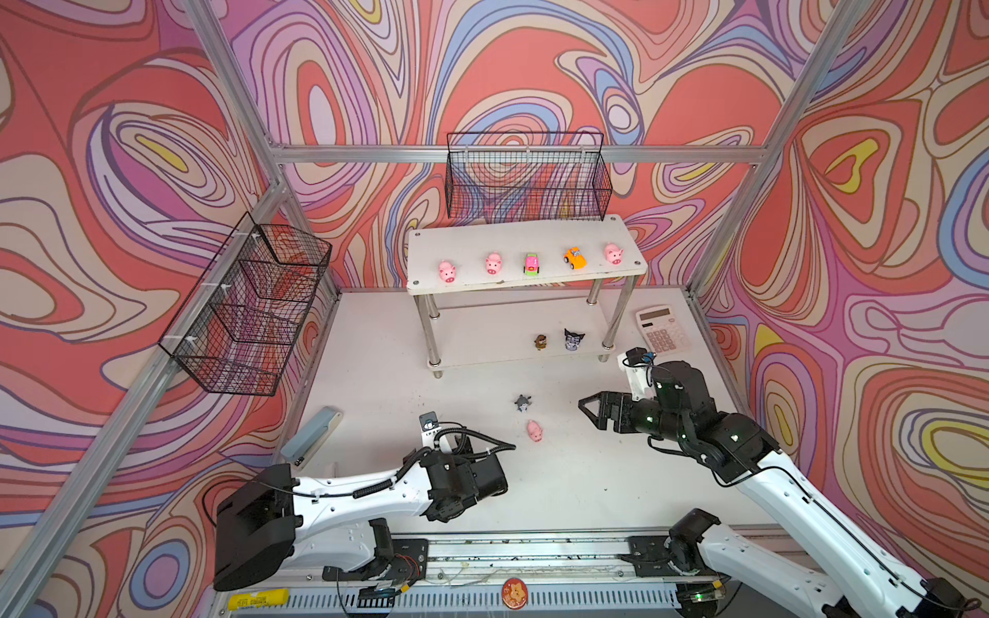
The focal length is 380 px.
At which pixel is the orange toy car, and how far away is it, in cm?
(572, 257), 77.7 cm
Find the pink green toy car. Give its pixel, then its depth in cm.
(531, 268), 74.9 cm
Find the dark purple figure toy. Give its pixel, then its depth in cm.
(573, 339), 95.9 cm
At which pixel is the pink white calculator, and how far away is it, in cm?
(661, 329), 110.4 cm
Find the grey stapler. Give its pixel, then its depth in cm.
(309, 440), 85.6 cm
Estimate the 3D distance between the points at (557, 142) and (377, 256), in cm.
62.0
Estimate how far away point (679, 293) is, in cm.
123.1
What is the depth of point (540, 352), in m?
1.005
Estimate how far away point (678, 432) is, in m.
0.549
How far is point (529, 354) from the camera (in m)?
0.994
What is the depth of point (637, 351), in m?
0.661
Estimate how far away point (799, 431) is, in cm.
83.9
